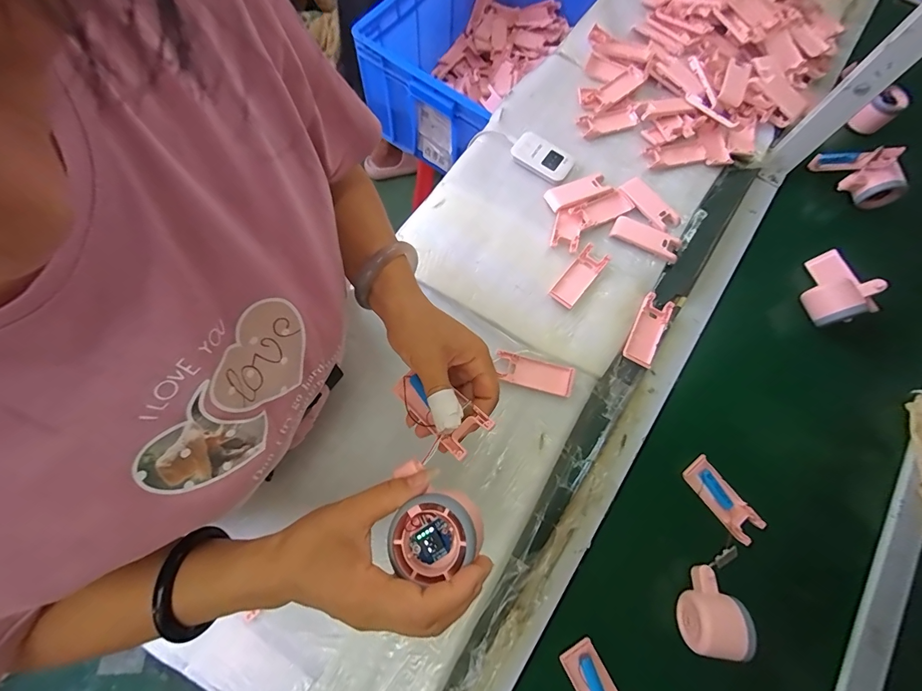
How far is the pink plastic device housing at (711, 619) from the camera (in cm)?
43.4
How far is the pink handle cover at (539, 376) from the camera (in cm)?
51.5
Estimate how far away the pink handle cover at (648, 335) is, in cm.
54.2
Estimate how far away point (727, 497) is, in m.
0.483
